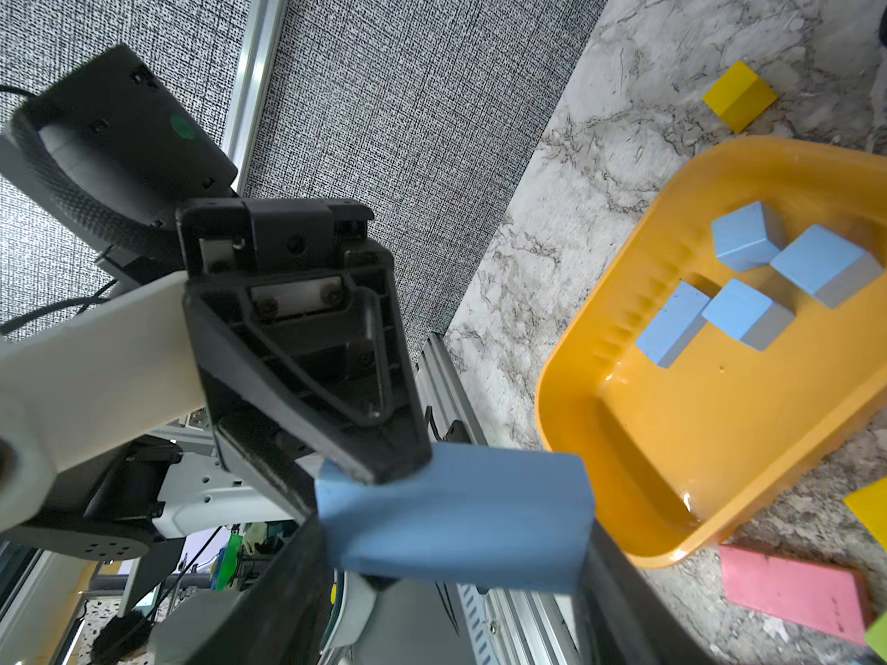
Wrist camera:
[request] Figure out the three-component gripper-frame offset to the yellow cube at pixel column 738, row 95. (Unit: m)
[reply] It needs 0.21 m to the right, 0.11 m up and 0.26 m forward.
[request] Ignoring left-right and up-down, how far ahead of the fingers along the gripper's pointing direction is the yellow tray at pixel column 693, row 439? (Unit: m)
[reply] 0.15 m in the pointing direction.
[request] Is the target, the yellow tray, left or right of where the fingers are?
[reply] I'd say right.
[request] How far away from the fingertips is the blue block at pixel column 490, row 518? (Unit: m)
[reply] Around 0.02 m, I'd say.
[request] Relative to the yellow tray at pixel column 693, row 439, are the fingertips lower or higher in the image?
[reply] The fingertips are lower in the image.
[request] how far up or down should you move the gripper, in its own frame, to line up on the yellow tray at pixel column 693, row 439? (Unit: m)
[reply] The up/down move of the end effector in its own frame that lines it up with the yellow tray at pixel column 693, row 439 is 0.10 m down.
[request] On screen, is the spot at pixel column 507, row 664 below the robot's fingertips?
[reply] Yes.
